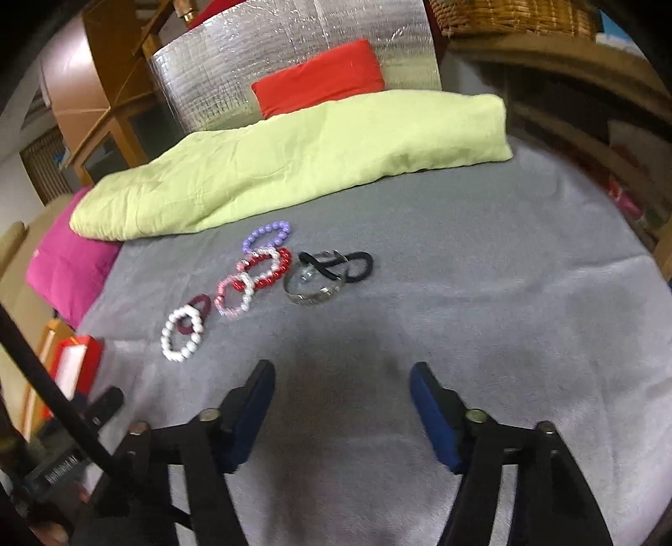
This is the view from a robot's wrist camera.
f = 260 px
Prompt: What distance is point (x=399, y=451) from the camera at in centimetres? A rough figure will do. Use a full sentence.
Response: The distance from the camera to point (x=399, y=451) is 13 cm.

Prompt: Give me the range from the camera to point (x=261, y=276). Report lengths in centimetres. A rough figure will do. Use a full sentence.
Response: The image puts point (x=261, y=276) at a depth of 24 cm.

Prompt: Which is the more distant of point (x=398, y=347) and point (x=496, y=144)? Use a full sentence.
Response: Between point (x=398, y=347) and point (x=496, y=144), the more distant from the lens is point (x=496, y=144).

